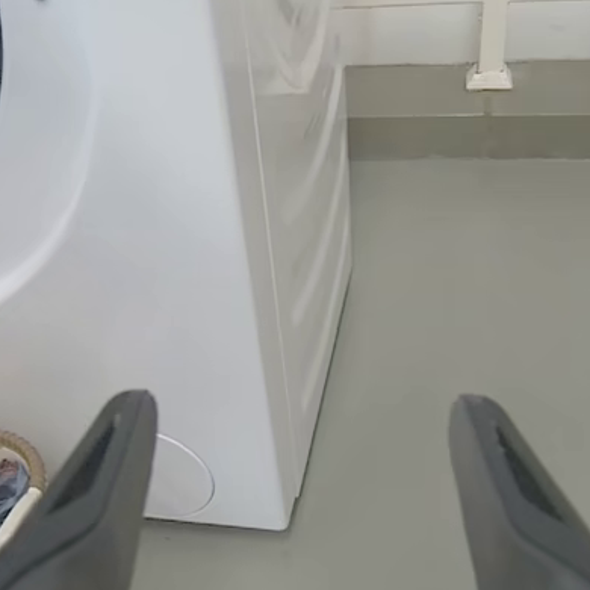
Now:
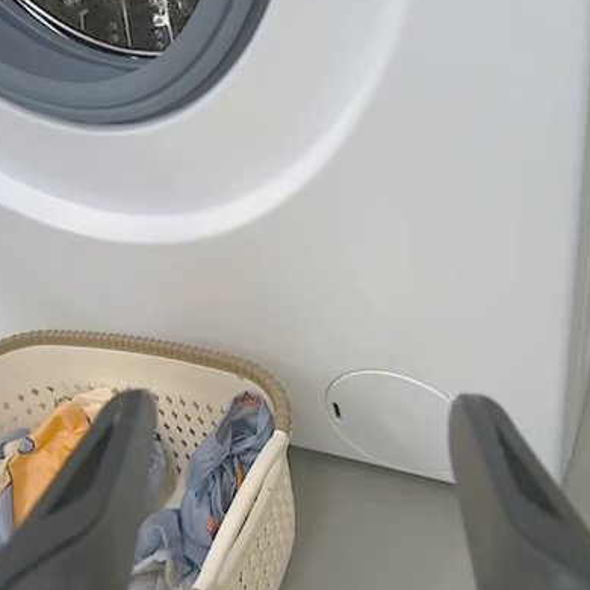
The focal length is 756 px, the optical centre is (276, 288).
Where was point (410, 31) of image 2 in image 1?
[102, 150]
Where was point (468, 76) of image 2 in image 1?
[149, 183]
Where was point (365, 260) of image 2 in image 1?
[94, 332]
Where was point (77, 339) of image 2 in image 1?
out of view
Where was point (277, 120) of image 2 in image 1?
[9, 219]
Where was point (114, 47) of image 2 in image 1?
out of view
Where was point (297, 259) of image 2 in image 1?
[37, 336]
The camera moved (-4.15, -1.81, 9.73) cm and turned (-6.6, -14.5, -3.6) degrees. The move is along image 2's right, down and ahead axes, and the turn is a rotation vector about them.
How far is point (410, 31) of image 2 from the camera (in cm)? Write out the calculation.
Same point in image 1: (102, 150)
Lens distortion: small
Without the rotation = (102, 150) rotated by (6.6, 14.5, 3.6) degrees = (306, 57)
Parallax in x = 306 - 410 = -104 px
Pixels from centre = 306 - 276 = 30 px
Depth = (focal length * move right - pixels from centre * move ahead) / parallax = (756 * (-4.15) - 30 * 9.73) / (-104) = (-3137.4 - 291.9) / (-104) = -3429.3 / (-104) = 33.0 cm
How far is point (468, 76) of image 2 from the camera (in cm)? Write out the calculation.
Same point in image 1: (149, 183)
Lens distortion: small
Without the rotation = (149, 183) rotated by (6.6, 14.5, 3.6) degrees = (351, 92)
Parallax in x = 351 - 468 = -117 px
Pixels from centre = 351 - 276 = 75 px
Depth = (focal length * move right - pixels from centre * move ahead) / parallax = (756 * (-4.15) - 75 * 9.73) / (-117) = (-3137.4 - 729.75) / (-117) = -3867.15 / (-117) = 33.1 cm
